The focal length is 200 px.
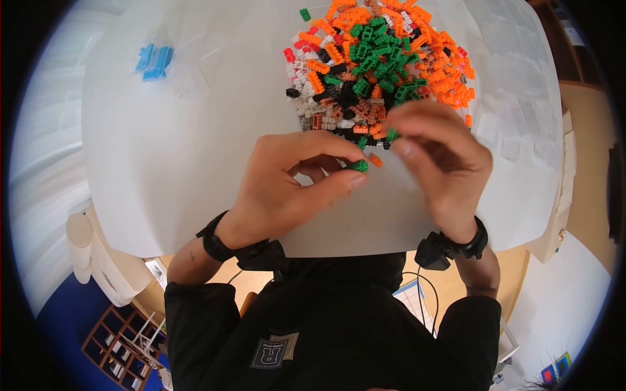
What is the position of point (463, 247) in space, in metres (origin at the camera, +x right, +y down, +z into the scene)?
(0.165, 0.060, 0.172)

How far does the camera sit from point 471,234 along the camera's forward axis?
15.4 cm

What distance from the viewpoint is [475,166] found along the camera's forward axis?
0.380ft

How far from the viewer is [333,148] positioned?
142 millimetres

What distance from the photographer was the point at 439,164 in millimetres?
163

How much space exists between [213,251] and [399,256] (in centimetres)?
36.0

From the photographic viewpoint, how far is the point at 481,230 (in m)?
0.159

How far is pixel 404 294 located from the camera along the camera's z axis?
1.156 m

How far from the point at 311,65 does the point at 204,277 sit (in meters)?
0.302

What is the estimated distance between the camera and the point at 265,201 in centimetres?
14.1

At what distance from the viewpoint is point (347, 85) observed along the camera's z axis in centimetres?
16.0

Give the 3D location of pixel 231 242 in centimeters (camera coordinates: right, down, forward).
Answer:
(-7.9, 4.5, 17.0)

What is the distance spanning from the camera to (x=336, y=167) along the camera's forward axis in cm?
17.6

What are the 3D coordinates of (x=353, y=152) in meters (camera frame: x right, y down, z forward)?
(0.029, -0.032, 0.148)
